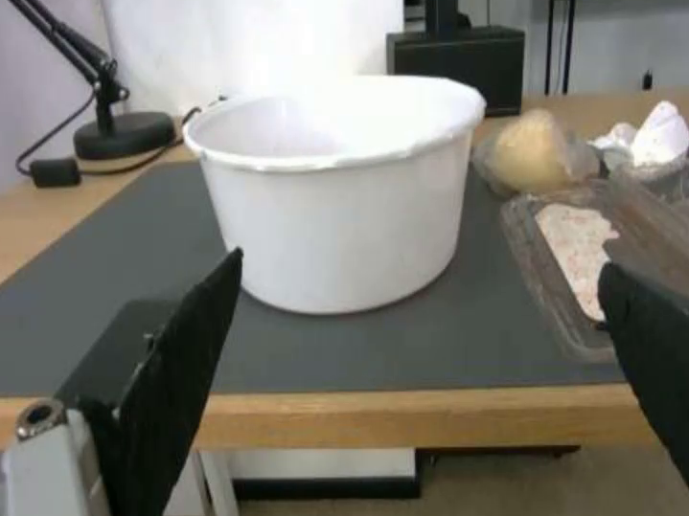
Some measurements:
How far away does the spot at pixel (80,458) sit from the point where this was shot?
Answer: 2.8 inches
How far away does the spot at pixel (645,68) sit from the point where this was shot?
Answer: 109.7 inches
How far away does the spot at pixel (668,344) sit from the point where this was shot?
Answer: 3.5 inches
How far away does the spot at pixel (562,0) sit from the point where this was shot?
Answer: 100.1 inches
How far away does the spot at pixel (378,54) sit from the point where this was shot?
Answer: 33.2 inches
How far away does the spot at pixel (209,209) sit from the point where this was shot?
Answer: 19.6 inches
